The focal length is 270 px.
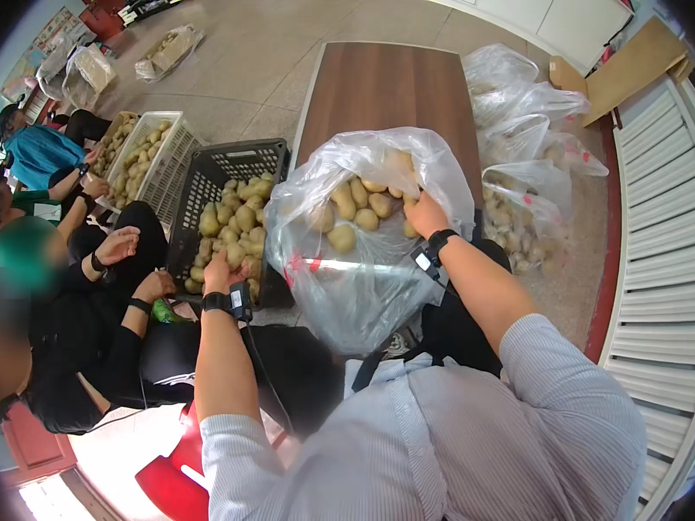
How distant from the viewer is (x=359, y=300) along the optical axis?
2.034 ft

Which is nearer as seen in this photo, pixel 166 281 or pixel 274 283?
pixel 166 281

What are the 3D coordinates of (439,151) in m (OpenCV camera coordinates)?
(0.175, -0.208, 0.460)

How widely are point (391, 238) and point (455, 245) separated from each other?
8.43 inches

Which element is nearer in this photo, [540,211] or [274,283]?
[540,211]

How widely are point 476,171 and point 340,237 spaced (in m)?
0.448

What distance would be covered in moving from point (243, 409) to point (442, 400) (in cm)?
27.6

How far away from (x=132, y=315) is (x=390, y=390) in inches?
24.80

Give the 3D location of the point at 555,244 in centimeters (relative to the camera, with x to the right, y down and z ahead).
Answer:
(76.7, -6.4, 76.5)

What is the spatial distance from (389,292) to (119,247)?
713 mm

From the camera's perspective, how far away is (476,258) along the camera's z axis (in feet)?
1.333

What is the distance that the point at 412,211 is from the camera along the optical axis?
573 millimetres

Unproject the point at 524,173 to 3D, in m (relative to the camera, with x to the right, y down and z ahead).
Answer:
(0.561, -0.278, 0.680)

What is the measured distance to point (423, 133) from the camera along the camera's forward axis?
0.456 metres

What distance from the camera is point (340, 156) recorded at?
1.528 ft

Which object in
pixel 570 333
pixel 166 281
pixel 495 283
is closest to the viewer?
pixel 495 283

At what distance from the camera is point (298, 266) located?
0.623 m

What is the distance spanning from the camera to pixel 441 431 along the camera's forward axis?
0.225 meters

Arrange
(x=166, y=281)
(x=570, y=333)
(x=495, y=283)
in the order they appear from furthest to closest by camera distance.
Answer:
(x=570, y=333), (x=166, y=281), (x=495, y=283)

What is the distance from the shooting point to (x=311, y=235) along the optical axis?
0.619 meters

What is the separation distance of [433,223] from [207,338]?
480 millimetres

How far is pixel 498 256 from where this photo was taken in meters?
0.517
